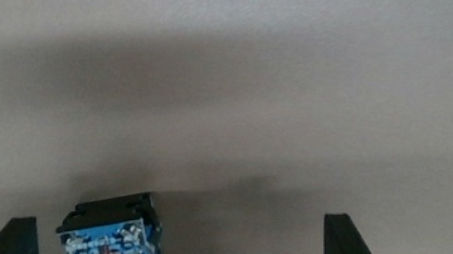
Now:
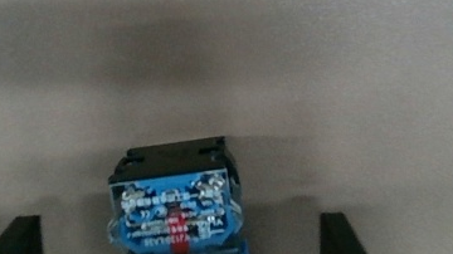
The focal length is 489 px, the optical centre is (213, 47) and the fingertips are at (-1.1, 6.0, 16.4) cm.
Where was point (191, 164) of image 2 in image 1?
[119, 215]
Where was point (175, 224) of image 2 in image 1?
out of view
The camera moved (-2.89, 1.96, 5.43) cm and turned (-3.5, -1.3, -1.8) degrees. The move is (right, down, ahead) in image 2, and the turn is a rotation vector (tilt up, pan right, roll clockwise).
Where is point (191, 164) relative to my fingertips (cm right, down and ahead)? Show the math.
Same point in image 1: (119, 215)
Lens distortion: small
Without the rotation = (119, 215) rotated by (3.5, 1.3, 1.8) degrees = (127, 179)
Disparity in x = 127 - 191 = -64 px
Pixels from centre = 127 - 213 = -86 px
Depth = (focal length * move right - pixels from centre * move ahead) / disparity = (489 * (-2.89) - (-86) * 5.43) / (-64) = (-1413.21 - (-466.98)) / (-64) = -946.23 / (-64) = 14.8 cm
Right of the camera = (x - centre x) * depth / focal length = (191 - 213) * 14.8 / 489 = -0.7 cm
Down from the camera = (y - centre y) * depth / focal length = (164 - 47) * 14.8 / 489 = 3.5 cm
From the fingertips = (right, down, depth) - fingertips = (-0.7, 3.5, 14.8) - (-1.1, 6.0, 16.4) = (0.4, -2.5, -1.6) cm
Between the fingers? no
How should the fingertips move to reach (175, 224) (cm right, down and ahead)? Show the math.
Same point in image 1: out of view, so can't triangulate
Estimated depth ~ 14.0 cm
Right of the camera = (x - centre x) * depth / focal length = (175 - 213) * 14.0 / 489 = -1.1 cm
Down from the camera = (y - centre y) * depth / focal length = (224 - 47) * 14.0 / 489 = 5.1 cm
From the fingertips = (right, down, depth) - fingertips = (-1.1, 5.1, 14.0) - (-1.1, 6.0, 16.4) = (0.0, -0.9, -2.4) cm
Between the fingers? maybe
